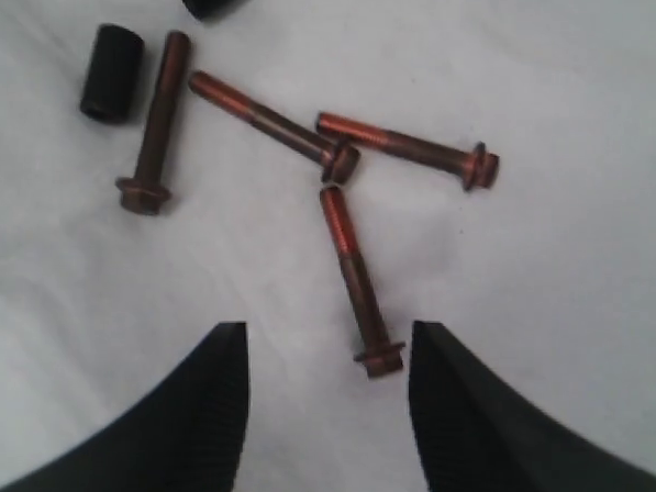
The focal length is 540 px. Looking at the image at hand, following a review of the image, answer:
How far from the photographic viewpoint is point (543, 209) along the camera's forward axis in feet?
0.680

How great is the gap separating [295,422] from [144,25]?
15.1cm

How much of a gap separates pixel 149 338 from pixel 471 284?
115 millimetres

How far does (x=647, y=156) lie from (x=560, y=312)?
0.233 ft

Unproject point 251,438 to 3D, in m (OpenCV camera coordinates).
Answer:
(-0.026, 0.064, 0.184)

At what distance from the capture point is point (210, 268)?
0.618 ft

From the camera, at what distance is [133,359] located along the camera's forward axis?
0.600 feet

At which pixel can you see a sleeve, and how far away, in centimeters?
[112, 70], 17.9 centimeters

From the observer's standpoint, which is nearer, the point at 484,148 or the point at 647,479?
the point at 647,479

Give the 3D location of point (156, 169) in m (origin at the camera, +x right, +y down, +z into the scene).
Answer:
(-0.058, -0.026, 0.182)

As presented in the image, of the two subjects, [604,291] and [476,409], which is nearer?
[476,409]

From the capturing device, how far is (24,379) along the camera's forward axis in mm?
180

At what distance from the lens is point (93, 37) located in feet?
0.643

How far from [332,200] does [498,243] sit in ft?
0.216

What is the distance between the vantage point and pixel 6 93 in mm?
190

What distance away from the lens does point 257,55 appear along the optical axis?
0.653 ft

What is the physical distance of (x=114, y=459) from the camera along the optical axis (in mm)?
69

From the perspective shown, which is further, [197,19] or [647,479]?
[197,19]
